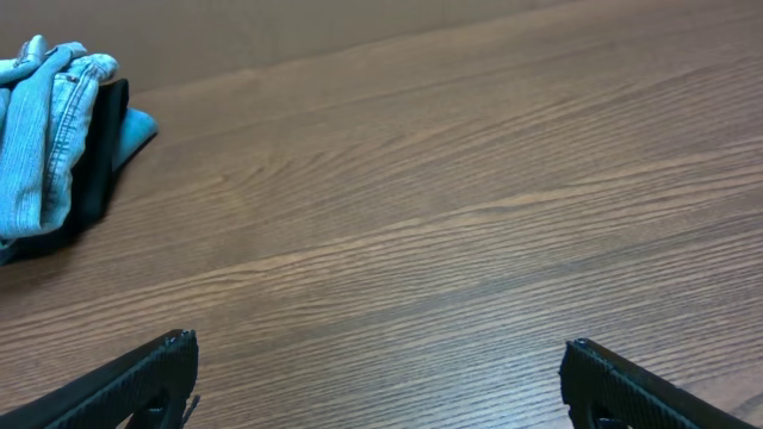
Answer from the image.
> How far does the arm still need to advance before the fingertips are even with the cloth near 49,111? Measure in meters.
I'd say 0.255m.
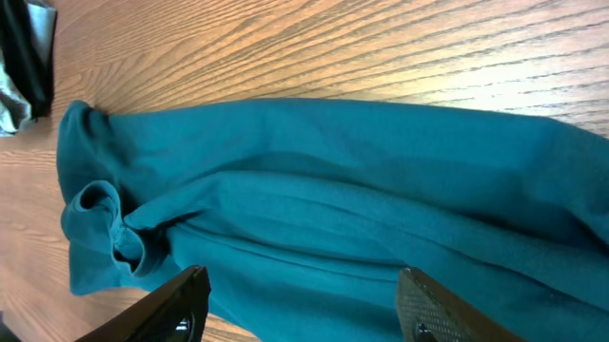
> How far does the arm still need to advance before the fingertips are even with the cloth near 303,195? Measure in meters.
I'd say 0.134m.
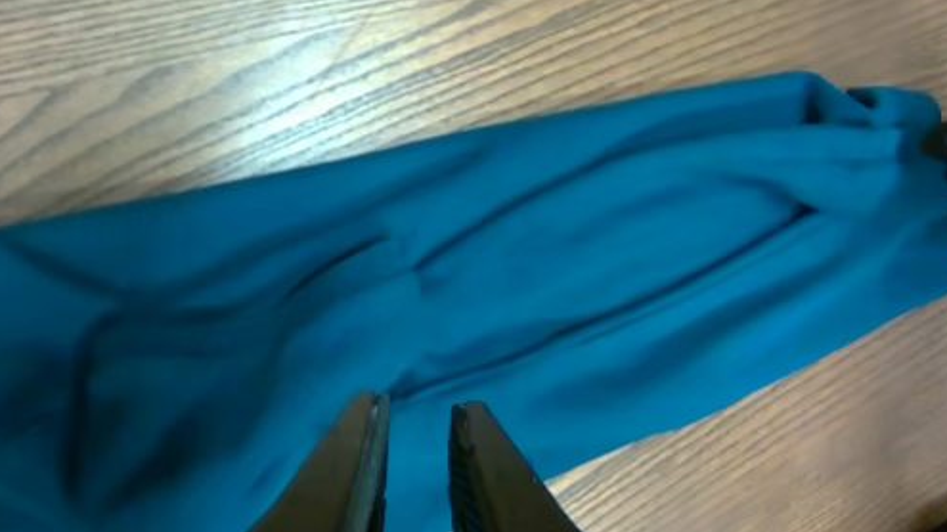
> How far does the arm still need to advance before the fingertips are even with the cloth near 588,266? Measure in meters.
I'd say 0.256m.
